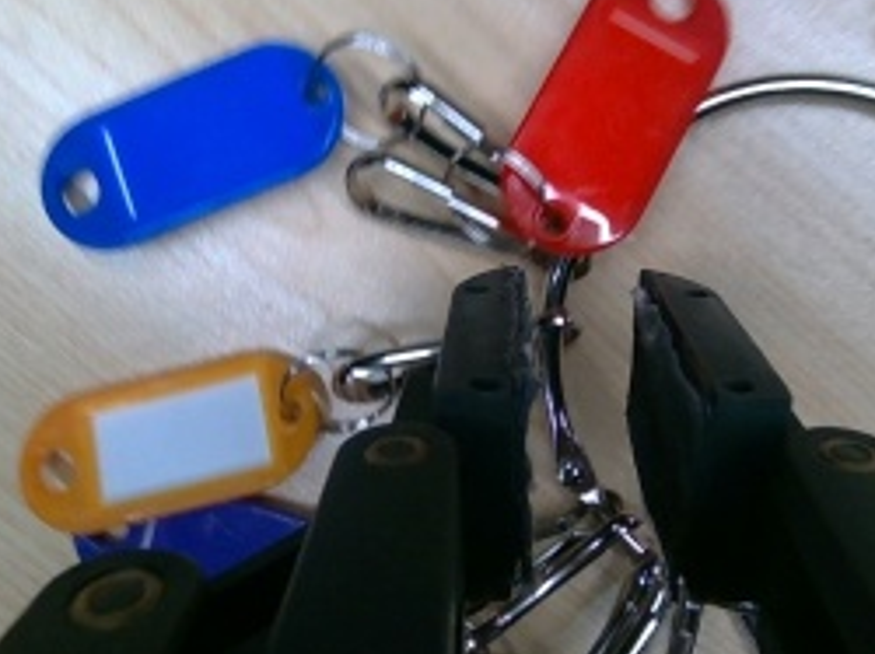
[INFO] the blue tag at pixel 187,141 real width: 2.0 cm
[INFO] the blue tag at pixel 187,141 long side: 4.7 cm
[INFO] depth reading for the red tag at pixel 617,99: 11.2 cm
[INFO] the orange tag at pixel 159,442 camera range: 12.0 cm
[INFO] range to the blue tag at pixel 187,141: 11.3 cm
